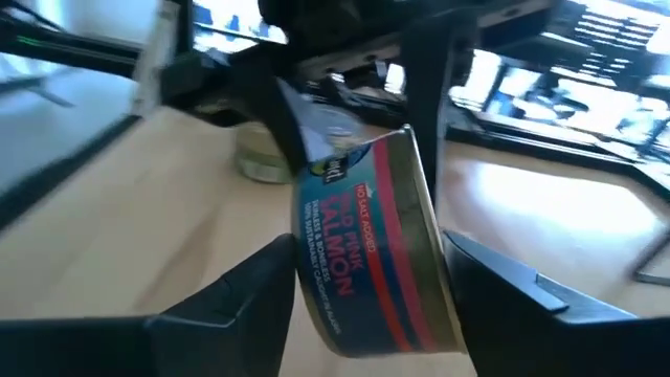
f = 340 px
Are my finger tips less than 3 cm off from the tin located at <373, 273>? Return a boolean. True
